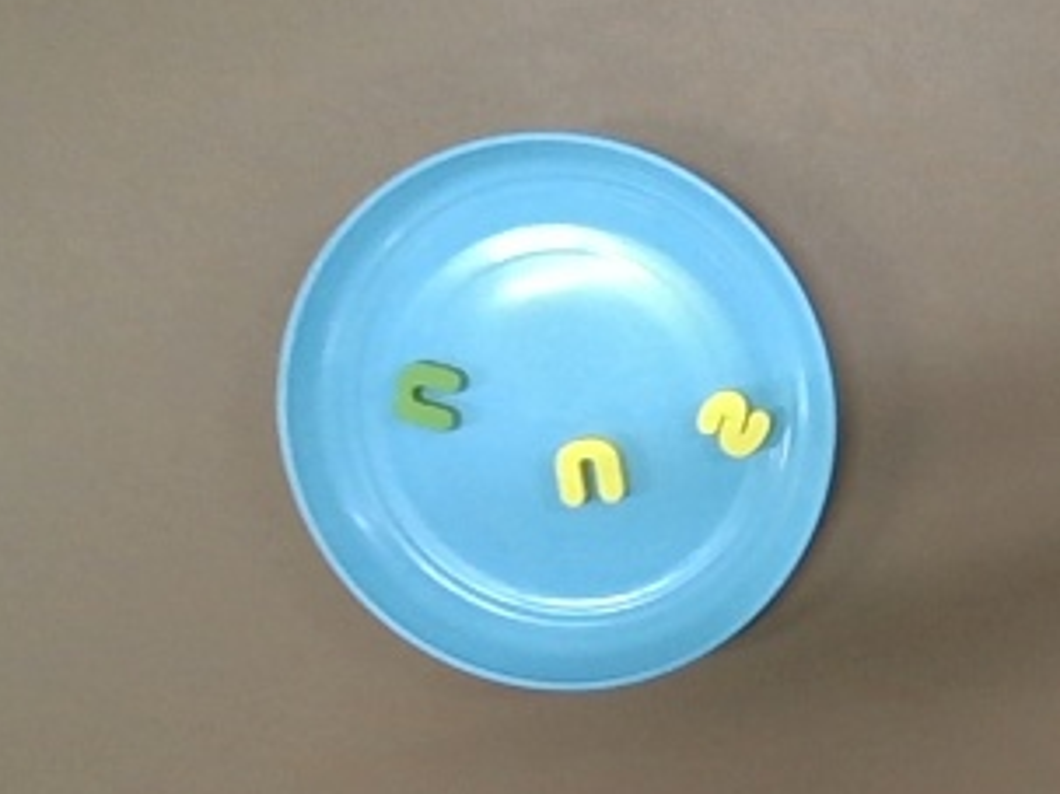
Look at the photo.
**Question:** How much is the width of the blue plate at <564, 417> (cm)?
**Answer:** About 19.6 cm.

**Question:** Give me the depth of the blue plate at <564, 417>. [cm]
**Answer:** About 49.4 cm.

